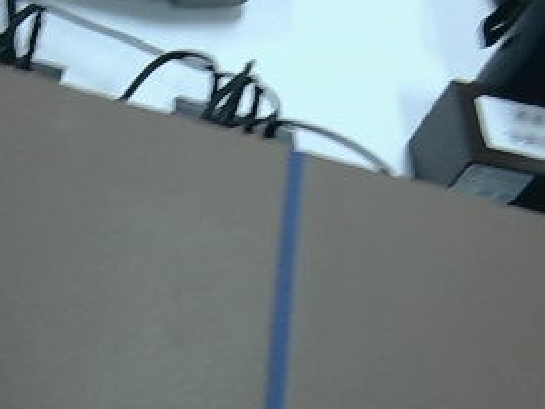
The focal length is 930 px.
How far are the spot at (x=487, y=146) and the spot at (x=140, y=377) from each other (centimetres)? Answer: 34.3
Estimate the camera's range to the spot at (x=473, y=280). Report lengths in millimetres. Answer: 545
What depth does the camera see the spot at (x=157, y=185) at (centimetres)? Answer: 50.8
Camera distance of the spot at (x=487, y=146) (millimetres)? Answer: 675
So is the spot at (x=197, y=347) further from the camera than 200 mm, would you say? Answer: Yes
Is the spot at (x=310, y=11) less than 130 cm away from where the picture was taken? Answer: Yes
